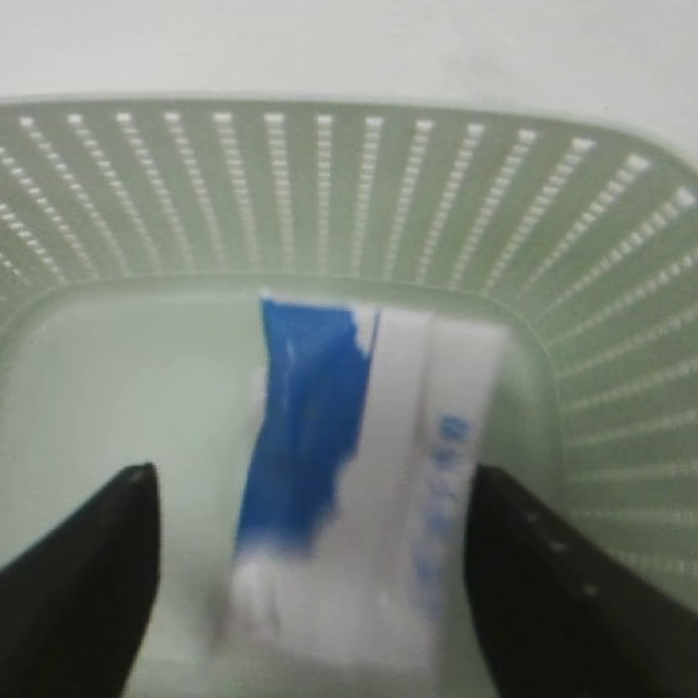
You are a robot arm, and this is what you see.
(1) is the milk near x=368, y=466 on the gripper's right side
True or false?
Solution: true
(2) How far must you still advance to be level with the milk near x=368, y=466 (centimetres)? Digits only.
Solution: 9.1
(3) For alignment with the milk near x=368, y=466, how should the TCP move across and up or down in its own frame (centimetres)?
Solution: 1.9 right / 4.5 down
